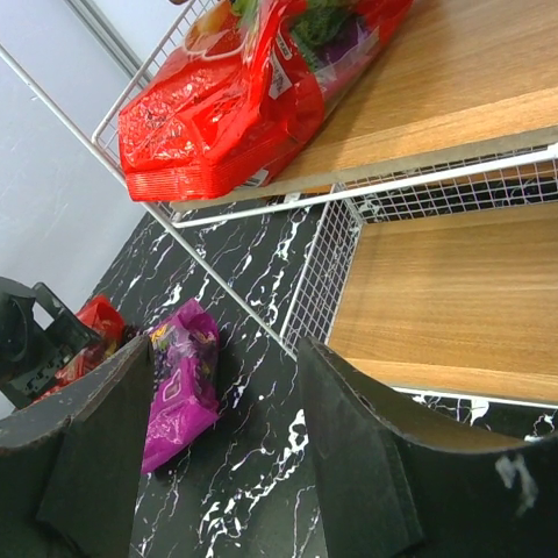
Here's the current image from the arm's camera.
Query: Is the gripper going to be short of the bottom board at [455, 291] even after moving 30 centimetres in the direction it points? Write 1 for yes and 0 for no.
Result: 0
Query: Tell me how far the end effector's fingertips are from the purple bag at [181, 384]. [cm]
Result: 34.3 centimetres
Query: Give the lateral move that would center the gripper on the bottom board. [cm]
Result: right 21.0 centimetres
